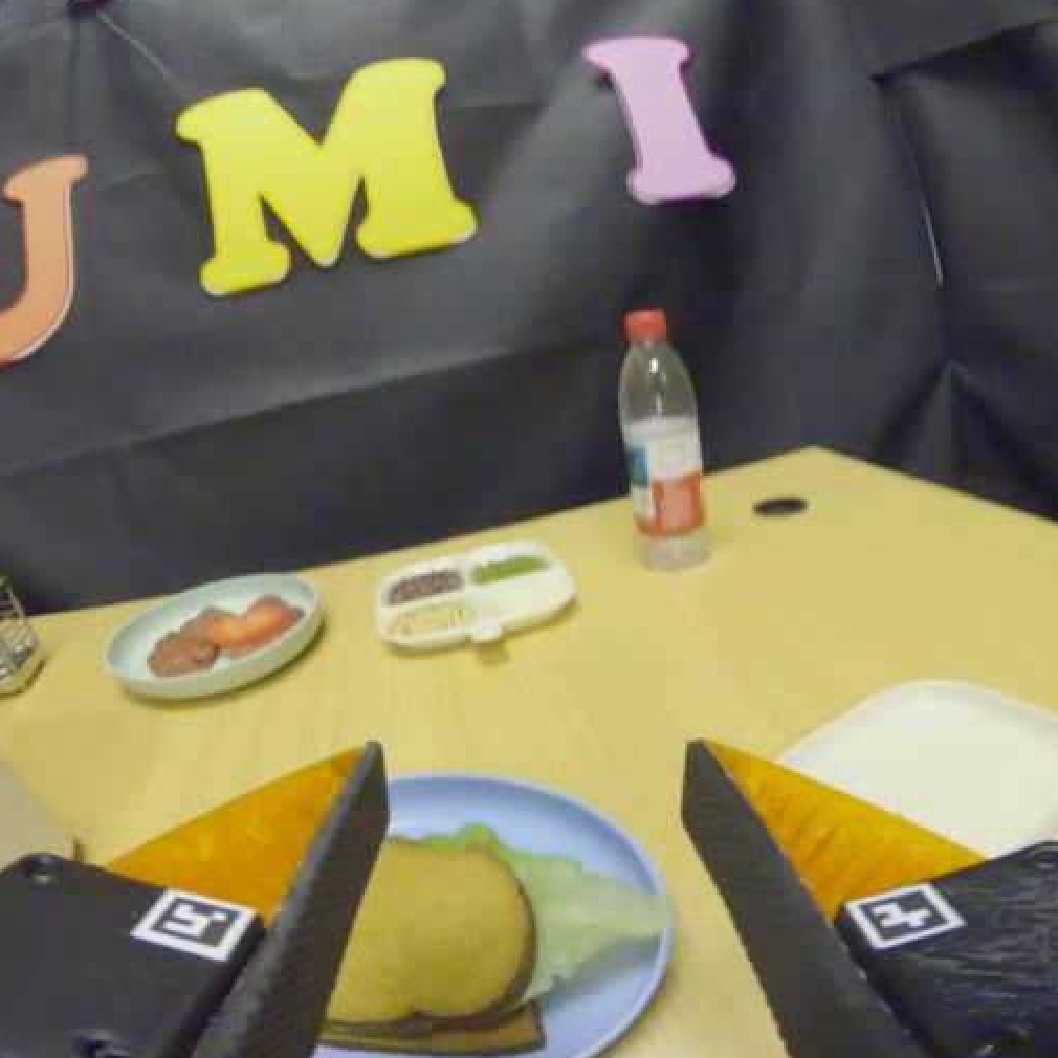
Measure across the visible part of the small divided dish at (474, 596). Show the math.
Actual size ≈ 16.2 cm
Opposite edges: (376, 622), (569, 573)
Size in the image = sqrt((569 - 376)^2 + (622 - 573)^2) = 199 px
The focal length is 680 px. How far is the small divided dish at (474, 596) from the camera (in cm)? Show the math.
Depth = focal length * actual size / size in the image = 680 * 16.2 / 199 = 55.4 cm
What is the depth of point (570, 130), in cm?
81.7
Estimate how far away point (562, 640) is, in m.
0.47
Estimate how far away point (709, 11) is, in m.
0.80
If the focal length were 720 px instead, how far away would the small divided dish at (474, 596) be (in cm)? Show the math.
Depth = focal length * actual size / size in the image = 720 * 16.2 / 199 = 58.6 cm
